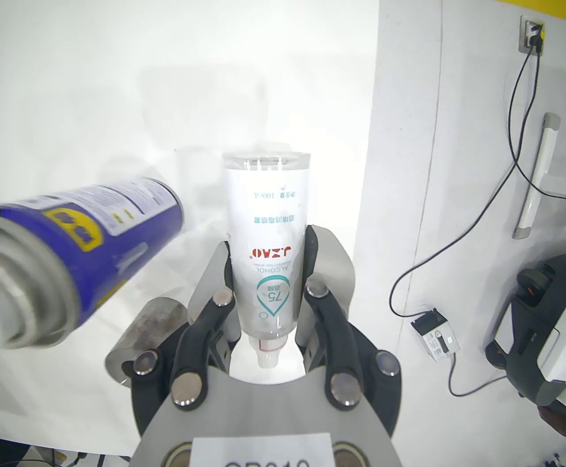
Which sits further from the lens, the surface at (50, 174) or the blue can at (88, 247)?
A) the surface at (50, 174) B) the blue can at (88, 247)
A
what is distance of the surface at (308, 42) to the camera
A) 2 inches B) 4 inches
B
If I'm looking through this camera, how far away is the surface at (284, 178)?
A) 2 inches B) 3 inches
B
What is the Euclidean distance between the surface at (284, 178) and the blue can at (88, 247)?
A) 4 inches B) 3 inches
B
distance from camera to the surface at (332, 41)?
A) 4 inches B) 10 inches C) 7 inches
A
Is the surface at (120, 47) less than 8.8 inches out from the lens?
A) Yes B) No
A
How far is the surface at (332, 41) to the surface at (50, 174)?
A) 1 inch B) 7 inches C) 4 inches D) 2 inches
B
